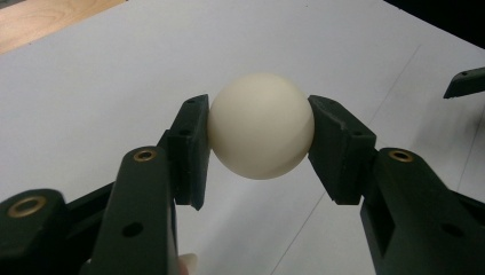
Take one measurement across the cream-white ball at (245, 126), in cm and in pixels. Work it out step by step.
Real size ≈ 4.4 cm
Edges: (208, 126), (313, 126)
Size in pixels = 313 - 208 = 105 px
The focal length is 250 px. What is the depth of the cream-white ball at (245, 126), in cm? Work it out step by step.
Distance = focal length · real size / size in pixels = 250 · 4.4 / 105 = 10.5 cm
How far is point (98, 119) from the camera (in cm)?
20.6
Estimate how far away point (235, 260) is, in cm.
16.6
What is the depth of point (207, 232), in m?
0.17
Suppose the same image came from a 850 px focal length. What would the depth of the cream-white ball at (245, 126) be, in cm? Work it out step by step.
Distance = focal length · real size / size in pixels = 850 · 4.4 / 105 = 35.6 cm
